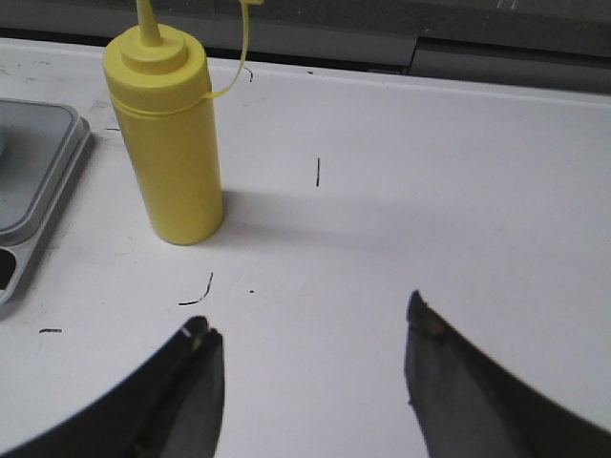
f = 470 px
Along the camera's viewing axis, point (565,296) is 39.8 centimeters out.
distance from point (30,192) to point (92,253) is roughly 6.6 centimeters
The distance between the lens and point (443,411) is 8.8 centimeters.
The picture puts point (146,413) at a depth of 7.2 centimeters.
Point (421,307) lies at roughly 38.0 centimeters from the camera.
